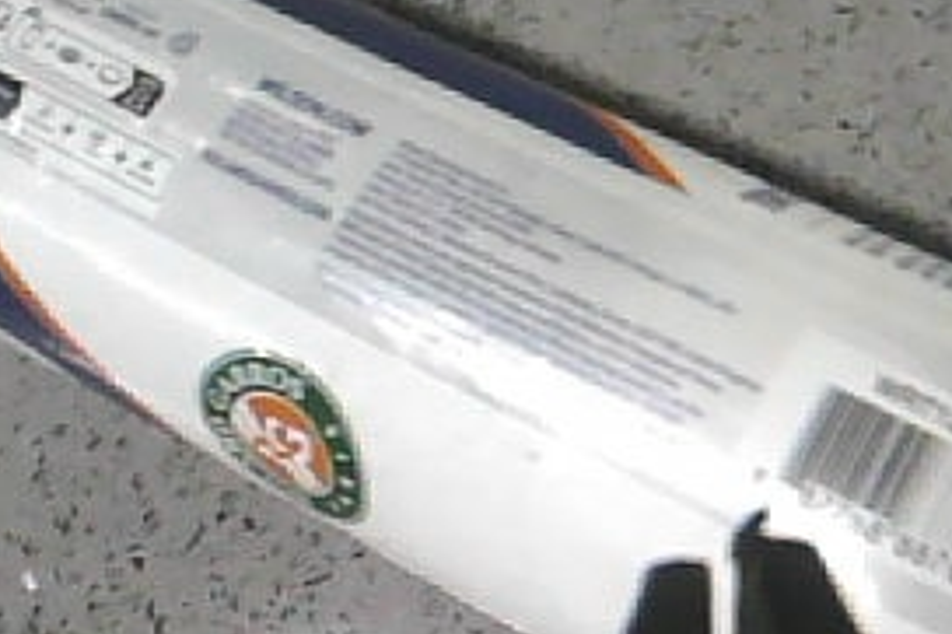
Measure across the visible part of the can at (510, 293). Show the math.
Actual size ≈ 7.1 cm
Endpoints: (395, 559), (594, 103)
Size in pixels = √((594 - 395)² + (559 - 103)²) = 498 px
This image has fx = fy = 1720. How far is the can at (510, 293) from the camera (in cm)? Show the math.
Depth = focal length · actual size / size in pixels = 1720 · 7.1 / 498 = 24.5 cm
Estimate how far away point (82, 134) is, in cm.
25.0
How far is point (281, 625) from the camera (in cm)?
29.9
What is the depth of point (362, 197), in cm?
23.8
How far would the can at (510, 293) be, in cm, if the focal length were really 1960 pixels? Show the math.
Depth = focal length · actual size / size in pixels = 1960 · 7.1 / 498 = 27.9 cm
